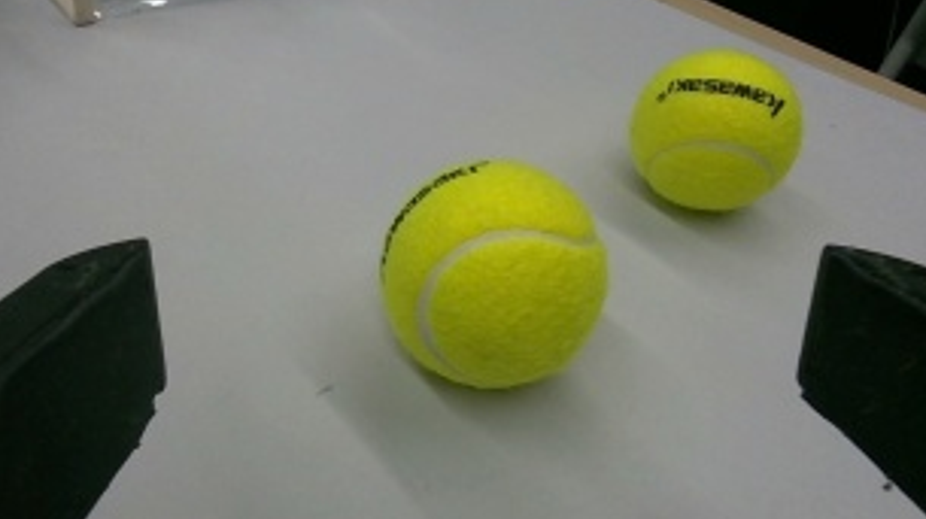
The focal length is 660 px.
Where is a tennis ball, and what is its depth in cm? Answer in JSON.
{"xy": [493, 259], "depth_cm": 16.6}
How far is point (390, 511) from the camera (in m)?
0.175
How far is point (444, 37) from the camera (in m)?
0.388
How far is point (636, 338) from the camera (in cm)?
23.0
